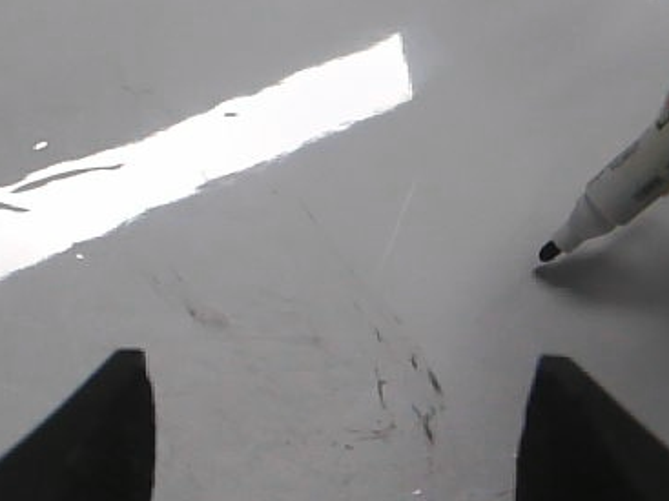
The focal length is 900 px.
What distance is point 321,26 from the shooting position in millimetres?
277

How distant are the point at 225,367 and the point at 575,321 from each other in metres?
0.101

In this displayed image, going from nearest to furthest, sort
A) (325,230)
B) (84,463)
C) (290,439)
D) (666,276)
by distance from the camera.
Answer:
(84,463) → (290,439) → (325,230) → (666,276)

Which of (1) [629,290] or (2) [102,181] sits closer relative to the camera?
(2) [102,181]

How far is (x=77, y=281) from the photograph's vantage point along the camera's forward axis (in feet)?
0.766

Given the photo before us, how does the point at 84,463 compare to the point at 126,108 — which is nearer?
the point at 84,463

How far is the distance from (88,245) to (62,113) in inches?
1.53

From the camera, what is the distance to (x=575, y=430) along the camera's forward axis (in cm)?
9.7

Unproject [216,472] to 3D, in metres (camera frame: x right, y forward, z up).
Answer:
(-0.029, 0.227, -0.054)

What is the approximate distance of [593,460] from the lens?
0.092 meters

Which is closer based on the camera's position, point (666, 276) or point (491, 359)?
point (491, 359)

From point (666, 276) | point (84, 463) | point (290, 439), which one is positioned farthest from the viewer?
point (666, 276)

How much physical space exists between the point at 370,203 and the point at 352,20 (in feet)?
0.206

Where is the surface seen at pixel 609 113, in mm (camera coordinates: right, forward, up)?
(90, 291, 45)

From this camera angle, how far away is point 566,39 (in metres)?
0.298

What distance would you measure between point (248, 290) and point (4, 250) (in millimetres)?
63

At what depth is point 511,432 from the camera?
0.808 feet

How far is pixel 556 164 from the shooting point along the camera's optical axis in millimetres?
279

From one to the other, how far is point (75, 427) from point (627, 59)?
0.258m

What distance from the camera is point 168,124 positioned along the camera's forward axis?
9.97 inches

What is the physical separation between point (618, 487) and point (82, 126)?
195mm

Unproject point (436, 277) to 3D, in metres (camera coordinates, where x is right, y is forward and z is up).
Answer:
(0.029, 0.257, -0.008)

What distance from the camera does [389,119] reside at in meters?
0.271
